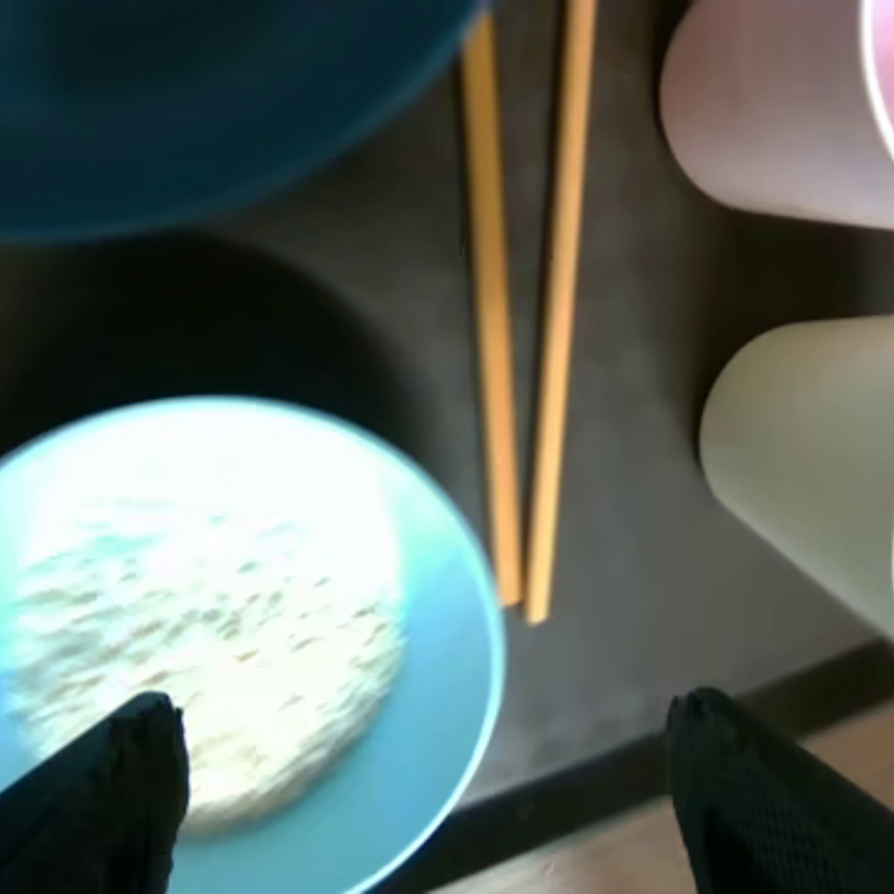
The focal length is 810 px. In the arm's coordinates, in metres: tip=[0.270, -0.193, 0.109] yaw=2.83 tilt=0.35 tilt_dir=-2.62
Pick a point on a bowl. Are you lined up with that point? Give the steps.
Bowl: at (269, 450)
Going straight down, the gripper lands at: (316, 510)
Offset right in the picture ~ -0.010 m
Offset up in the picture ~ 0.015 m
Picture right, in the arm's axes = (cos(yaw), sin(yaw)) = (cos(2.83), sin(2.83)) = (-0.952, 0.307)
Picture up, in the arm's axes = (-sin(yaw), cos(yaw)) = (-0.307, -0.952)
Move = offset right * picture right + offset up * picture up = -0.010 * (-0.952, 0.307) + 0.015 * (-0.307, -0.952) = (0.005, -0.017) m
New position = tip + move = (0.270, -0.193) + (0.005, -0.017) = (0.275, -0.210) m
Length of the move = sqrt(0.005**2 + (-0.017)**2) = 0.018 m
Lined up (within 0.02 m)? 0.018 < 0.02, so yes
